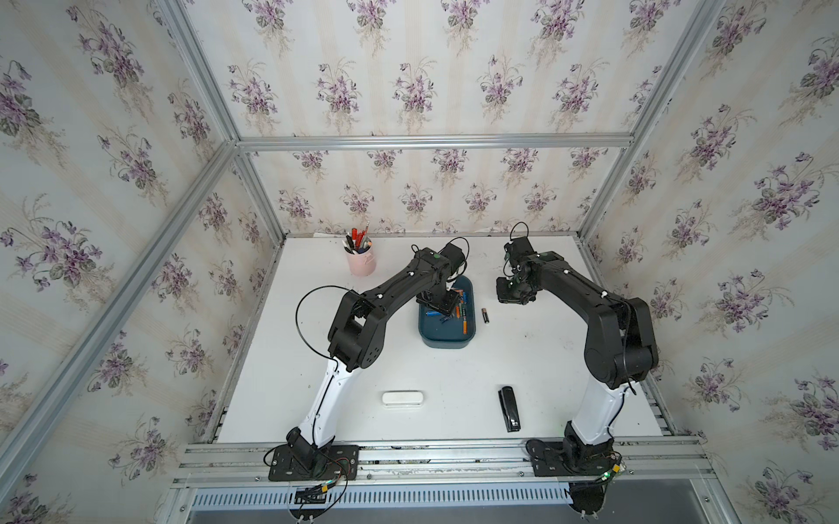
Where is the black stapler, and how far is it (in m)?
(508, 404), 0.807 m
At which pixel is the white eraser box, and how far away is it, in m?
(397, 398), 0.809 m
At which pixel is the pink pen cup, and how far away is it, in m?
(365, 263), 1.039 m
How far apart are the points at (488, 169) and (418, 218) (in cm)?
31.7
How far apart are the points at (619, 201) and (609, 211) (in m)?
0.064
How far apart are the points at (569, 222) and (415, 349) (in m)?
0.794
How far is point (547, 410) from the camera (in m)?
0.830
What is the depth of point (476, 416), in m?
0.823
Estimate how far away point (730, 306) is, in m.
0.725
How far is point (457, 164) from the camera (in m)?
1.063
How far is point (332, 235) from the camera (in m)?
1.256
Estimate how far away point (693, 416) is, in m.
0.798
